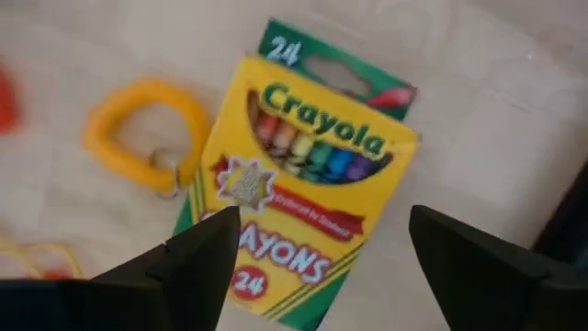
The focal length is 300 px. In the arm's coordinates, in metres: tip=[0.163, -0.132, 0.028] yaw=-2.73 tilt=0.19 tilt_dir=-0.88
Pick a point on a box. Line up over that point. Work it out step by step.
Box: at (308, 175)
Where the gripper would land: (322, 206)
Gap right in the image ≈ -0.005 m
Gap up in the image ≈ 0.013 m
Image right, in the arm's axes = (cos(yaw), sin(yaw)) = (cos(-2.73), sin(-2.73)) = (-0.916, -0.400)
Image up, in the arm's axes = (-sin(yaw), cos(yaw)) = (0.400, -0.916)
Move = gap right × image right + gap up × image up = -0.005 × (-0.916, -0.400) + 0.013 × (0.400, -0.916) = (0.010, -0.010) m
Target = tip + move = (0.163, -0.132) + (0.010, -0.010) = (0.173, -0.142) m
Length of the move = √(0.010² + (-0.010)²) = 0.014 m
Lined up to begin with (within 0.02 m)? 0.014 < 0.02, so yes
